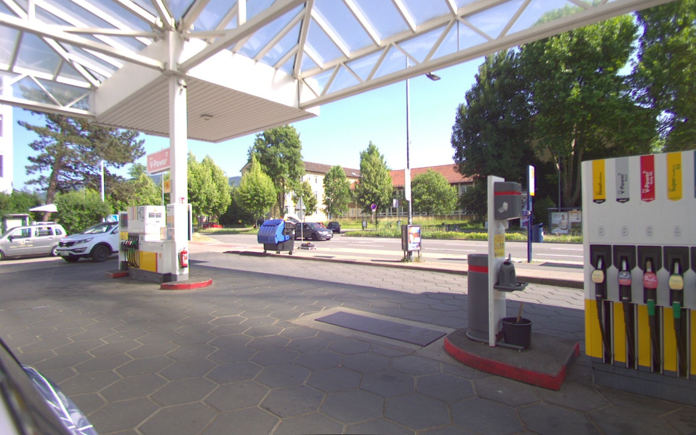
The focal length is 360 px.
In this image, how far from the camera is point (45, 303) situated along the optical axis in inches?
276

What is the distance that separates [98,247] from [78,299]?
8726 mm

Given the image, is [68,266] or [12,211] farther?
[12,211]

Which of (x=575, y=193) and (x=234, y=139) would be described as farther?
(x=575, y=193)

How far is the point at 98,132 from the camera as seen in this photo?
26.7 m

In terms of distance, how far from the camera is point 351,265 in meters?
12.0

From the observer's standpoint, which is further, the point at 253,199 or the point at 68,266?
the point at 253,199

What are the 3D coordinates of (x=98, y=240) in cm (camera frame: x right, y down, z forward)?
(-996, 98, 1474)

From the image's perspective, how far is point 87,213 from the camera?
69.9 feet

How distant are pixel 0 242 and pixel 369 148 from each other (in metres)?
53.1

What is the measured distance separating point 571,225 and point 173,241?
37.3m

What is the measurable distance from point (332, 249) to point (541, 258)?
34.8ft

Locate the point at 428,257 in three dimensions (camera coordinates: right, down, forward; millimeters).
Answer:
(3768, 1756, 15817)

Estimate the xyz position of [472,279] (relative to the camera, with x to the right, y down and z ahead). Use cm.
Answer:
(325, 153, 901)

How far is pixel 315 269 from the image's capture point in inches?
441

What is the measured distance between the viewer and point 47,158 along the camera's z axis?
2459cm

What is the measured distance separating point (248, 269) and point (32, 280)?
6131mm

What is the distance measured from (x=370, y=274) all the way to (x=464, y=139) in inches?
1353

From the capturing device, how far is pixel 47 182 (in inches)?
987

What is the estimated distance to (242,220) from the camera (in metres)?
73.4

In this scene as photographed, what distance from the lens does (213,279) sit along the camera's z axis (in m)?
9.83

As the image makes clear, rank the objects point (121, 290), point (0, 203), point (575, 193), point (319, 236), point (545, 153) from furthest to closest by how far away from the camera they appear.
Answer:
point (545, 153) > point (575, 193) > point (319, 236) > point (0, 203) > point (121, 290)

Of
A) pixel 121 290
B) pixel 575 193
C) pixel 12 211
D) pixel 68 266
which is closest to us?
pixel 121 290
